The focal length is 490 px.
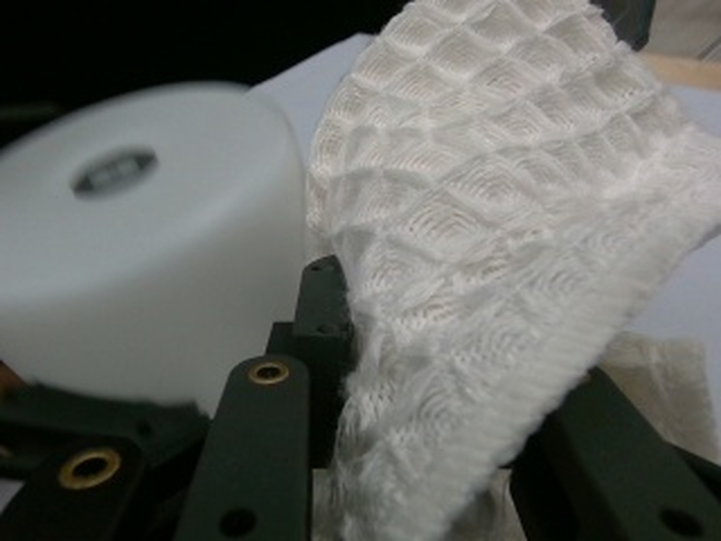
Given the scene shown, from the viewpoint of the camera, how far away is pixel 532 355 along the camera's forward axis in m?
0.065

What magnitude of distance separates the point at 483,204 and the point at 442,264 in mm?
12

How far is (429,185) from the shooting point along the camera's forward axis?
0.081 m

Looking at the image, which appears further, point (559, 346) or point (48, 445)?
point (48, 445)

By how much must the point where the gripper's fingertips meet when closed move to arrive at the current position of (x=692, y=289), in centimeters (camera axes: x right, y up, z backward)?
(14.3, -0.2, -11.0)

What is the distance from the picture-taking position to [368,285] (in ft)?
0.266

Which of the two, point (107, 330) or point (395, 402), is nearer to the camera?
point (395, 402)

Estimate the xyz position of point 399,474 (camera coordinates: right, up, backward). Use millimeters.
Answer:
(5, -27, -64)

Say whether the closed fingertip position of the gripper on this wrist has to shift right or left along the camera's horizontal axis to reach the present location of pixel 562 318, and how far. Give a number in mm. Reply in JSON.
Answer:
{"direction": "right", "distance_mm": 21}

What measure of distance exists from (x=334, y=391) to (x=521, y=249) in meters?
0.038

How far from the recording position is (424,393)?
0.067 meters

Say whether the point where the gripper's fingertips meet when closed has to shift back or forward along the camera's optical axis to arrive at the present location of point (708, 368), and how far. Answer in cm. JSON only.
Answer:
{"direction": "forward", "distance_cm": 8.2}

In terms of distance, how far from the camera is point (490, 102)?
8.4 centimetres

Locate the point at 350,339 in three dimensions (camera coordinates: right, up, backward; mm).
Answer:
(-2, -12, -82)

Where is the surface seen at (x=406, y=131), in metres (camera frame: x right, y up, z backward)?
(0.008, 0.025, -0.087)

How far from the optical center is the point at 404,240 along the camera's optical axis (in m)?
0.080

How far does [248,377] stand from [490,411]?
34mm

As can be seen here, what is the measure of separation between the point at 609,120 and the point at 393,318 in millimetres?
49

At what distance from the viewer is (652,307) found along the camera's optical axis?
0.220m

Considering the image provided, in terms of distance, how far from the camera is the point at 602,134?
81mm

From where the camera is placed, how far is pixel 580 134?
0.081 metres

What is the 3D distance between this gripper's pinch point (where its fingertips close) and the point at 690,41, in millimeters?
2382

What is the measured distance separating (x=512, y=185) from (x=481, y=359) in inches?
1.17
